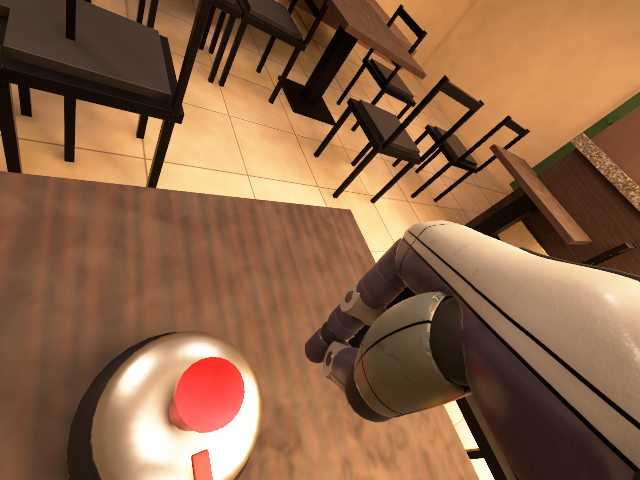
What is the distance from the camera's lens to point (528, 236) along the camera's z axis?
232.9cm

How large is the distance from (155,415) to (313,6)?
2331 mm

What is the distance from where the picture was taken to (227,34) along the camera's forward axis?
1.77 m

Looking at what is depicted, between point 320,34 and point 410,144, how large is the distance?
3.04 meters

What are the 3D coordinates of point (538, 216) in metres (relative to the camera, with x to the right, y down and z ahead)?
(1.664, -0.179, 2.315)

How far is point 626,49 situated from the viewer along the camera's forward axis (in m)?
3.74

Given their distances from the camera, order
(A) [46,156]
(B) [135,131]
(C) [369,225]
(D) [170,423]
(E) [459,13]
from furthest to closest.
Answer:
(E) [459,13] > (C) [369,225] > (B) [135,131] > (A) [46,156] > (D) [170,423]

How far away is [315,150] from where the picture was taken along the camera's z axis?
2243 mm

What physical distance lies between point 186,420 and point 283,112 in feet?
7.81

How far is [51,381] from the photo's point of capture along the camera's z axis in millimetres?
247

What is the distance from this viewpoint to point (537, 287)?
0.06 m

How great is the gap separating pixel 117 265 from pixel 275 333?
19.2 centimetres

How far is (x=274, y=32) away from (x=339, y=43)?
0.59m

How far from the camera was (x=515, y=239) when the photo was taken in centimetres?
239.7

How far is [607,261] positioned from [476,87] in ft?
13.75

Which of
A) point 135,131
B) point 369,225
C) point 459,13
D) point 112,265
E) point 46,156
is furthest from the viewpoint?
point 459,13

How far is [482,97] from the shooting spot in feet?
16.55

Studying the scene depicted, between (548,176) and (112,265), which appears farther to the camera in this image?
(548,176)

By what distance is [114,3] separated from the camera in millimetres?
1890

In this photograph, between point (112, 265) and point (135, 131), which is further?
point (135, 131)

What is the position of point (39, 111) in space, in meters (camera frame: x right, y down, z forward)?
(-1.117, -0.512, 1.210)

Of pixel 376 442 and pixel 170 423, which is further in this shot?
pixel 376 442

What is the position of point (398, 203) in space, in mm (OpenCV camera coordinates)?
(648, -301, 2508)
